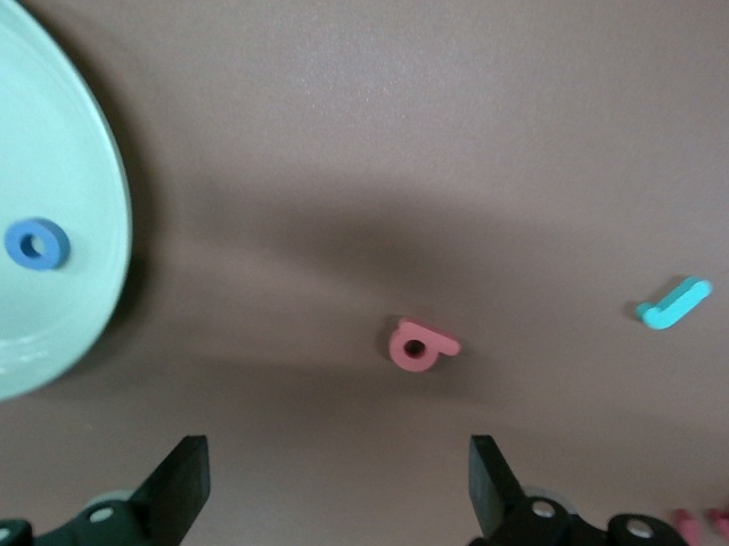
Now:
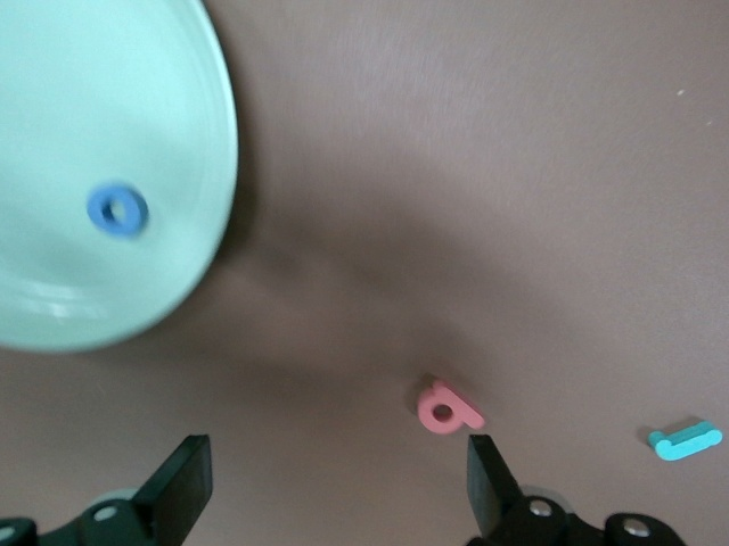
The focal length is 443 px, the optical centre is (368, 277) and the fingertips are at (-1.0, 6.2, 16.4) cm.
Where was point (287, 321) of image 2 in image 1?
[235, 306]
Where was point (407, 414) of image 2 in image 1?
[379, 361]
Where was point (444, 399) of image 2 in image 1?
[414, 335]
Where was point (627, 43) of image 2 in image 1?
out of view
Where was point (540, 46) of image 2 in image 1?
out of view
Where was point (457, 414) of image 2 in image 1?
[430, 347]
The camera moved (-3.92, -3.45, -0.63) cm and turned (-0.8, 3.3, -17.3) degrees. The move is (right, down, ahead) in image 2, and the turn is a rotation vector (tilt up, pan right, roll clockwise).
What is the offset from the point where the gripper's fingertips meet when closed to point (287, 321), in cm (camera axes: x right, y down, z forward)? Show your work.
Match in image 1: (235, 306)
Lens distortion: small
Without the rotation = (235, 306) rotated by (0.8, -3.3, 17.3) degrees = (205, 255)
Disparity in x = 205 − 287 = -82 px
Pixels from centre = 205 − 368 = -163 px
Depth = (focal length × move right − pixels from centre × move ahead) / disparity = (443 × (-3.92) − (-163) × (-0.63)) / (-82) = (-1736.56 − 102.69) / (-82) = -1839.25 / (-82) = 22.4 cm
Right of the camera = (x − centre x) × depth / focal length = (287 − 368) × 22.4 / 443 = -4.1 cm
Down from the camera = (y − centre y) × depth / focal length = (321 − 277) × 22.4 / 443 = 2.2 cm
Offset = (right, down, depth) − fingertips = (-4.1, 2.2, 22.4) − (-1.0, 6.2, 16.4) = (-3.1, -4.0, 6.0) cm
Would the fingertips close on that exact spot? no
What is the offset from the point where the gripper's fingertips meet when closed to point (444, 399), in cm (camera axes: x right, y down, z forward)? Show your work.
Match in image 1: (414, 335)
Lens distortion: small
Without the rotation = (414, 335) rotated by (0.8, -3.3, 17.3) degrees = (370, 336)
Disparity in x = 370 − 444 = -74 px
Pixels from centre = 370 − 368 = 2 px
Depth = (focal length × move right − pixels from centre × move ahead) / disparity = (443 × (-3.92) − 2 × (-0.63)) / (-74) = (-1736.56 − (-1.26)) / (-74) = -1735.3 / (-74) = 23.4 cm
Right of the camera = (x − centre x) × depth / focal length = (444 − 368) × 23.4 / 443 = 4.0 cm
Down from the camera = (y − centre y) × depth / focal length = (399 − 277) × 23.4 / 443 = 6.4 cm
Offset = (right, down, depth) − fingertips = (4.0, 6.4, 23.4) − (-1.0, 6.2, 16.4) = (5.0, 0.2, 7.0) cm
Would the fingertips close on that exact spot? no
